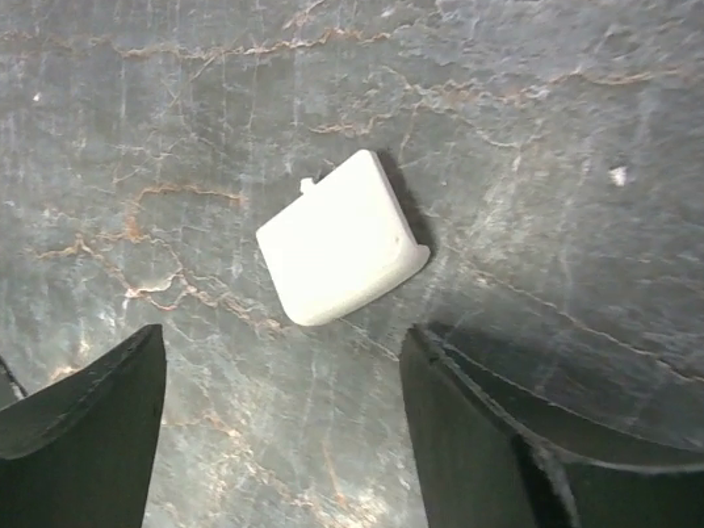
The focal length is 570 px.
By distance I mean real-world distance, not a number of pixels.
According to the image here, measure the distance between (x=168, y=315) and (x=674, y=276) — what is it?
170 mm

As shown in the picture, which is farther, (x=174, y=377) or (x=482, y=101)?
(x=174, y=377)

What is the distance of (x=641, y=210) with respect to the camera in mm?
122

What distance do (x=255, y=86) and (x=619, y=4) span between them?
0.105 m

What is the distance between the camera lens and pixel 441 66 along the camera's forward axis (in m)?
0.145

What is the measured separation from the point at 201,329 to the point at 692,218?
15.5 centimetres

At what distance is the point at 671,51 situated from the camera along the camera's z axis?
117 mm

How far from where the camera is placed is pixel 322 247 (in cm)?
16.3

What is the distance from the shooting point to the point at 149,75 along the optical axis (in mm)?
215

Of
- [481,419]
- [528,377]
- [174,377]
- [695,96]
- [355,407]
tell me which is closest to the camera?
[481,419]

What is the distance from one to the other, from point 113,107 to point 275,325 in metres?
0.124

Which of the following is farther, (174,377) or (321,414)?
(174,377)

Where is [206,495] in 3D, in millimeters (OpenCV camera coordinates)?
(-56, 90, 213)

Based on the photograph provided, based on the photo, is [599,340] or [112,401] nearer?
[112,401]

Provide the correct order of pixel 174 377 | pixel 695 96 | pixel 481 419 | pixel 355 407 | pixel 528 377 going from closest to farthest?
pixel 481 419 → pixel 695 96 → pixel 528 377 → pixel 355 407 → pixel 174 377

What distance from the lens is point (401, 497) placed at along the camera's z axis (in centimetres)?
16.1

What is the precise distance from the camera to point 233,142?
19.1cm

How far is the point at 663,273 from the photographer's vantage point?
12.1 centimetres

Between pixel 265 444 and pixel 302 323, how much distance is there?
0.166ft

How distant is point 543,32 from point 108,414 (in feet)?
0.394

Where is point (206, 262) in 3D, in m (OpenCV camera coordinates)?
(-0.053, -0.001, 0.203)

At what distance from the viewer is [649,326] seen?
123 millimetres

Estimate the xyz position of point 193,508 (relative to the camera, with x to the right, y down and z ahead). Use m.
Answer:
(-0.063, 0.098, 0.219)
